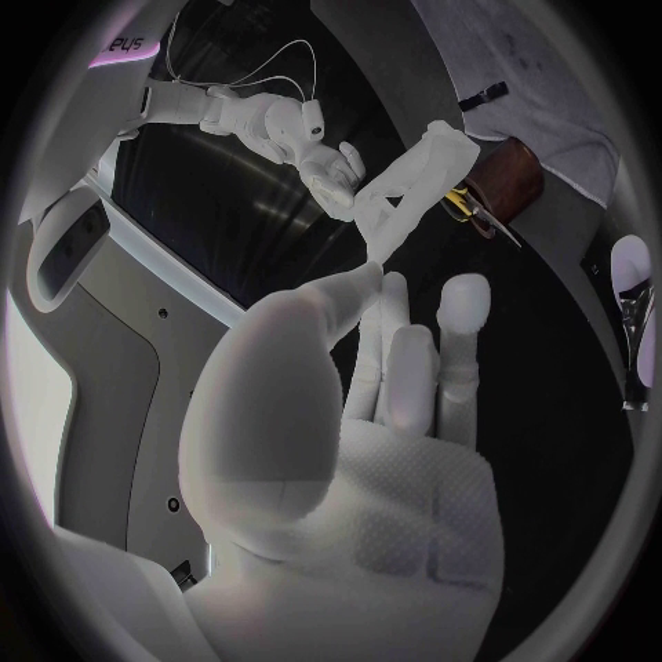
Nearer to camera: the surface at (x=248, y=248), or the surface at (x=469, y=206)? the surface at (x=469, y=206)
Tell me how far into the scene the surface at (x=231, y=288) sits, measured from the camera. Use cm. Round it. 135 cm
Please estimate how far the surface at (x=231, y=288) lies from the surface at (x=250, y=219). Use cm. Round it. 54 cm
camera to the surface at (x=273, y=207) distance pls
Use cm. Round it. 97 cm
